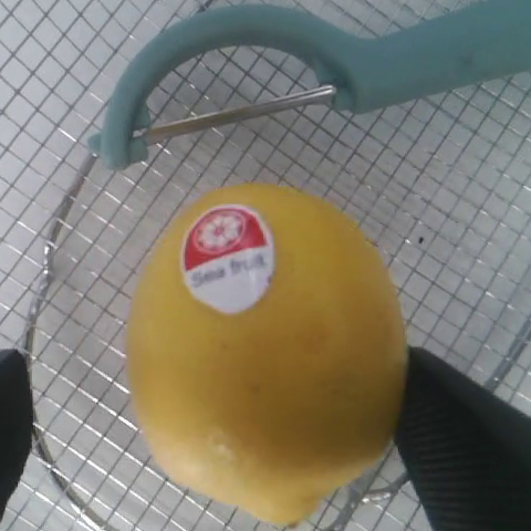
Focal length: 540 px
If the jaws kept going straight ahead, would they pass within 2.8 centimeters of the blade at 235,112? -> No
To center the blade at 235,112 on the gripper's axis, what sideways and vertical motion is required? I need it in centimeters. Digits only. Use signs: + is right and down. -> [0.6, -5.3]
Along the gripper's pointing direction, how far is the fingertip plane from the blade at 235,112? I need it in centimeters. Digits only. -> 4.6
